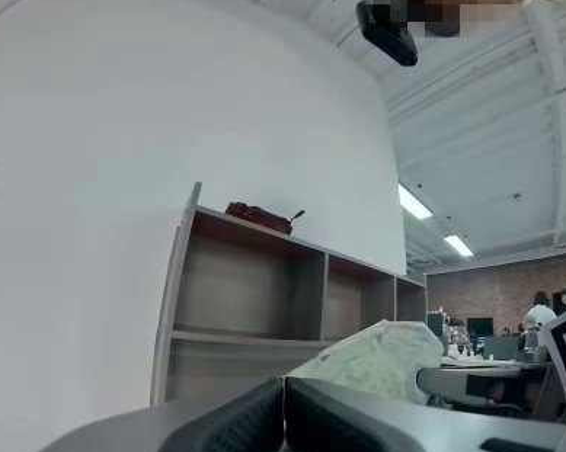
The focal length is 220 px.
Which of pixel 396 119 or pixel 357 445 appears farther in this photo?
pixel 396 119

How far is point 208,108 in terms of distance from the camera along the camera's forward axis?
65.1 centimetres

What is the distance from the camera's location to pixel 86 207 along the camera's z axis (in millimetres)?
394

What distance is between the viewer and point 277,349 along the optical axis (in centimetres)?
51.5

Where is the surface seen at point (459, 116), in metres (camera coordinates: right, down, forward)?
(1.873, -1.281, 1.978)

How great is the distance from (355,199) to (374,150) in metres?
0.465

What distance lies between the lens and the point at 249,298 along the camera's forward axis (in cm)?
51.9

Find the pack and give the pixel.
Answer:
(379, 350)

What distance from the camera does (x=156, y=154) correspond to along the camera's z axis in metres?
0.517

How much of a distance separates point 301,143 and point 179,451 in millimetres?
883

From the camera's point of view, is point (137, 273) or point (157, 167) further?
point (157, 167)

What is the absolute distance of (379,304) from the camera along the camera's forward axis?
675mm

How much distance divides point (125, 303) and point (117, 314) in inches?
1.18

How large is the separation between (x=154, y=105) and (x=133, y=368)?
2.193ft

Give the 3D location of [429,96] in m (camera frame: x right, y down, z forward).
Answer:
(1.451, -1.380, 1.912)

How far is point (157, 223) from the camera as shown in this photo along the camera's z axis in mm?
468

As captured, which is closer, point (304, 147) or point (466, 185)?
point (304, 147)

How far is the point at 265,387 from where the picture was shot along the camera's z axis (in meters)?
0.083
